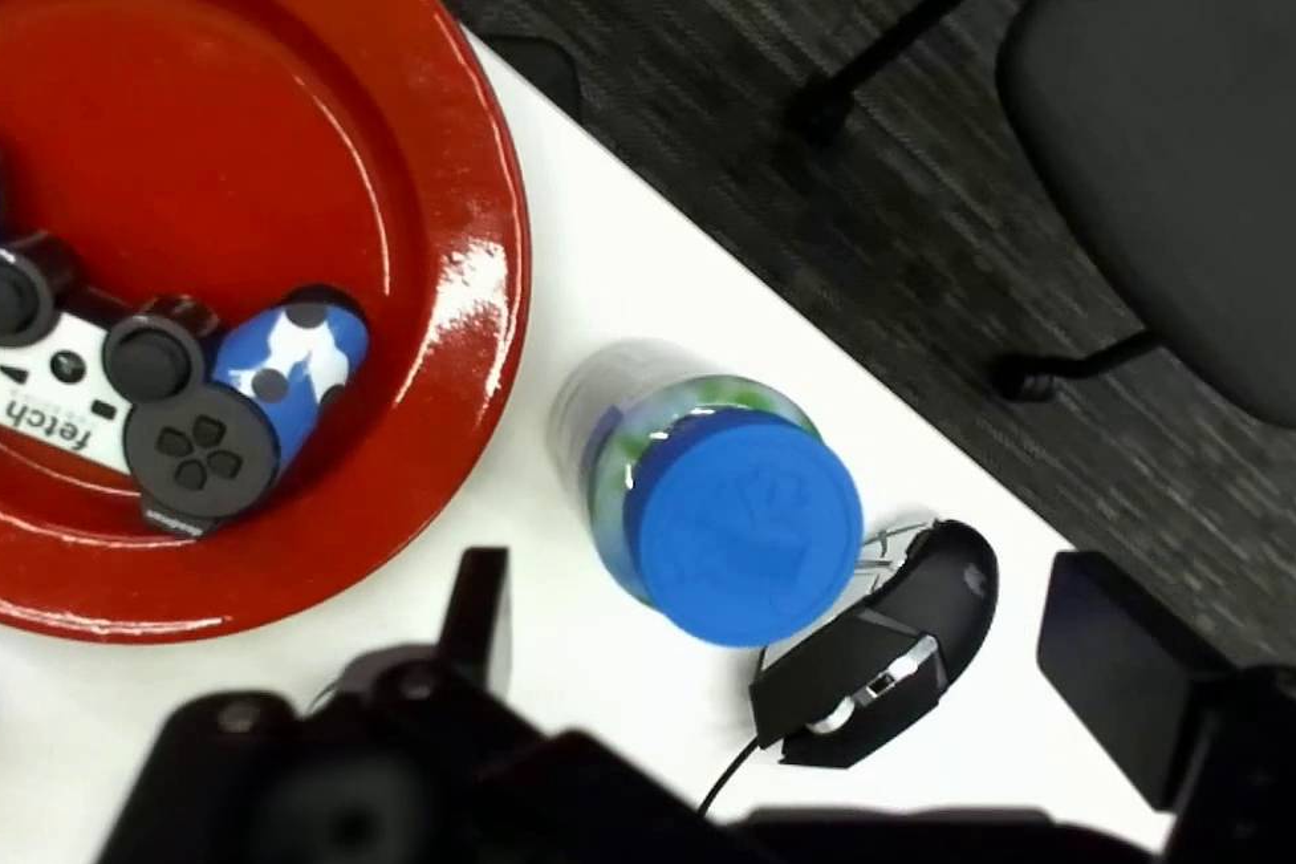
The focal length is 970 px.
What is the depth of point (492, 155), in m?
0.315
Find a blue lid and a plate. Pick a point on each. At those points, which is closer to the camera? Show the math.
Blue lid: at (743, 519), depth: about 24.5 cm
Plate: at (255, 144), depth: about 32.1 cm
Depths: 24.5 < 32.1
Closer to the camera: blue lid
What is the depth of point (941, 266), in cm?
119.9
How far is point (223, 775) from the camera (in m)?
0.096
